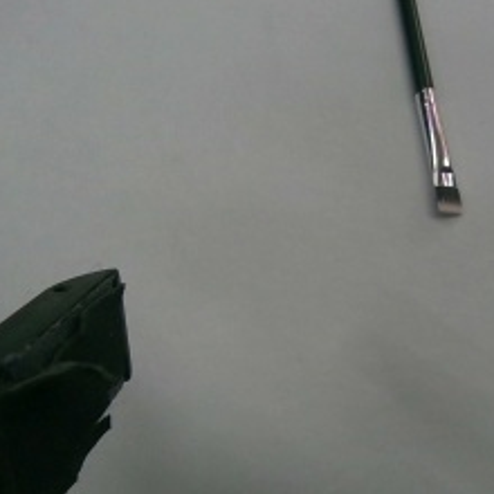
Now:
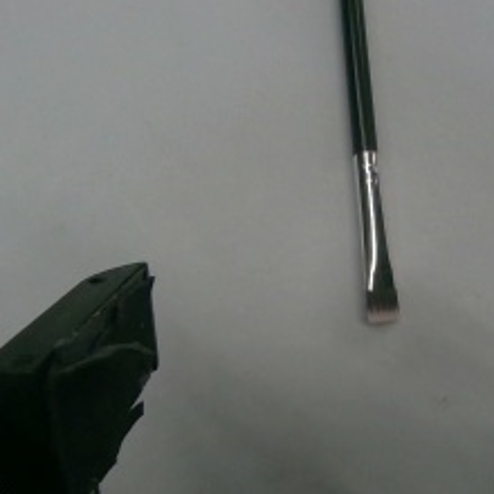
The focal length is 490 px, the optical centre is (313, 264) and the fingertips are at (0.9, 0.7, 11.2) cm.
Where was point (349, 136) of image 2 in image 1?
[410, 80]
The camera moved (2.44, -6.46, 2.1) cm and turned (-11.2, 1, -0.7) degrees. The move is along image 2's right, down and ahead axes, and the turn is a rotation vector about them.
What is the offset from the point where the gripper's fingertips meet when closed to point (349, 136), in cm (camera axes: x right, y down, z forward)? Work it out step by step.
In image 1: (410, 80)
Lens distortion: small
Corrected for the turn = (410, 80) rotated by (11.2, -1, 0.7) degrees = (413, -37)
Shift in y = -37 - 136 = -173 px
Pixels from centre = -37 - 264 = -301 px
Depth = (focal length × move down - pixels from centre × move ahead) / shift = (490 × (-6.46) - (-301) × 2.1) / (-173) = (-3165.4 - (-632.1)) / (-173) = -2533.3 / (-173) = 14.6 cm
Right of the camera = (x - centre x) × depth / focal length = (349 - 313) × 14.6 / 490 = 1.1 cm
Down from the camera = (y - centre y) × depth / focal length = (136 - 264) × 14.6 / 490 = -3.8 cm
Offset = (right, down, depth) - fingertips = (1.1, -3.8, 14.6) - (0.9, 0.7, 11.2) = (0.2, -4.5, 3.4) cm
If I closed now, would that point be between the fingertips? no
